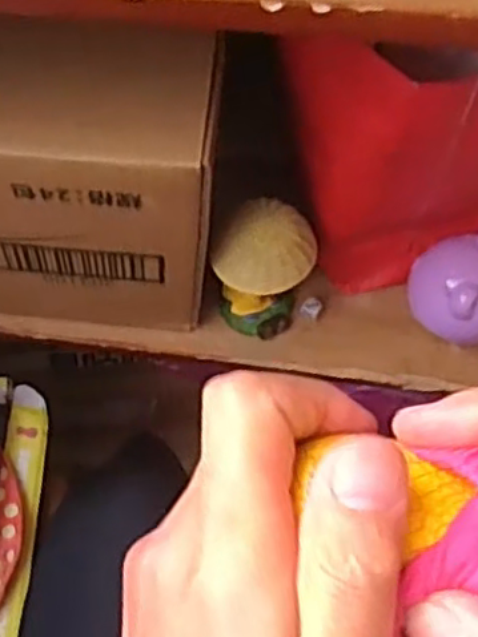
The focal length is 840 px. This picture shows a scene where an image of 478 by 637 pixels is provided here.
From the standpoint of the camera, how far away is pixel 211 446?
0.214 meters

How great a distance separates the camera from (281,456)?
0.210m

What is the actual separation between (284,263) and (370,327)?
0.380ft

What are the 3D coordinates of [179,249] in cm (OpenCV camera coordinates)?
(-3.6, -4.0, 49.0)

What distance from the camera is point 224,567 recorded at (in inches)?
7.80

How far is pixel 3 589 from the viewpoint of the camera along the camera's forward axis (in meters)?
0.527

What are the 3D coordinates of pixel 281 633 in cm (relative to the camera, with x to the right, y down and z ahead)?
(1.0, 7.4, 19.3)

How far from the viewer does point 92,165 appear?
419 millimetres

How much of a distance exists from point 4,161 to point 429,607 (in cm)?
31.3

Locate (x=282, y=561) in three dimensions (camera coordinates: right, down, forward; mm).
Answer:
(10, 59, 199)

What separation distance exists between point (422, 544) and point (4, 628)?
0.391 meters

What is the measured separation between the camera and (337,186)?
50.8 cm

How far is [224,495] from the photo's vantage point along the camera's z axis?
205 millimetres

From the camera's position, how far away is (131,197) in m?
0.442

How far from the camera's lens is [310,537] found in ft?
0.645

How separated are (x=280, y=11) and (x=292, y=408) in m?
0.164

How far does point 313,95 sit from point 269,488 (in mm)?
322
